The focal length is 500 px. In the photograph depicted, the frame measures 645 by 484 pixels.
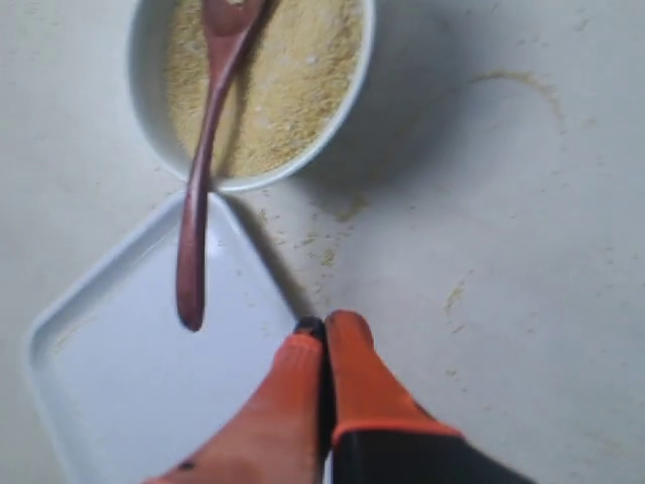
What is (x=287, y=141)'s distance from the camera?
205 mm

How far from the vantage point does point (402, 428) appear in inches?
2.84

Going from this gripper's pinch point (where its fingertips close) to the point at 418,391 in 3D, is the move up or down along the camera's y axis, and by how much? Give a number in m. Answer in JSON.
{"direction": "down", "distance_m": 0.048}

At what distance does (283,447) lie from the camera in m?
0.07

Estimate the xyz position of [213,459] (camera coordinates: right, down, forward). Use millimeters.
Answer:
(-14, 31, 65)

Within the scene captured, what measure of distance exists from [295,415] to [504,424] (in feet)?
0.59

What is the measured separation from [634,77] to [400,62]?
0.317ft

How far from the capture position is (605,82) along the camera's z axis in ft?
0.67

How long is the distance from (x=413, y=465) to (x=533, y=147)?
184mm

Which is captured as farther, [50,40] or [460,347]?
[50,40]

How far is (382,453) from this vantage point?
65 millimetres

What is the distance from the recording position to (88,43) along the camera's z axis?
0.32 metres

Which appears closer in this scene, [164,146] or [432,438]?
[432,438]

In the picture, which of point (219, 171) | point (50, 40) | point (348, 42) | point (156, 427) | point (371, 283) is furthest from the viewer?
point (50, 40)

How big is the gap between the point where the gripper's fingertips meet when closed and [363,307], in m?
0.13

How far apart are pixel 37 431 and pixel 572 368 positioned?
1.079ft

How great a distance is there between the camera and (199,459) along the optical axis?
0.07m

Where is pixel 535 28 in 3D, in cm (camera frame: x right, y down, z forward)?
(9.1, -8.2, 21.3)

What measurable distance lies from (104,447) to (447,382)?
0.713ft

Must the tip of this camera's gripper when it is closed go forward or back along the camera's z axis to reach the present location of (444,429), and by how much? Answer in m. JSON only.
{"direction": "back", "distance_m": 0.048}

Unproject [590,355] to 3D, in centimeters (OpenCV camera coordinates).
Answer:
(11.2, 5.6, 21.0)

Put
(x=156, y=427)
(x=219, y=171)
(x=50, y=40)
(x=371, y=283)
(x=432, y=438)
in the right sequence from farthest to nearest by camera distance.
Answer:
(x=50, y=40) → (x=156, y=427) → (x=371, y=283) → (x=219, y=171) → (x=432, y=438)

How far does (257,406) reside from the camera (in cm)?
8.0

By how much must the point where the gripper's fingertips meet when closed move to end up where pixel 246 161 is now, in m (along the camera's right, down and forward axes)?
(-0.034, -0.060, 0.095)

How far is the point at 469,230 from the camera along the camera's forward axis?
22.7cm

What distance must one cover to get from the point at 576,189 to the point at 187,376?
0.22 m

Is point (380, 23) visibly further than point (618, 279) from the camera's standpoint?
Yes
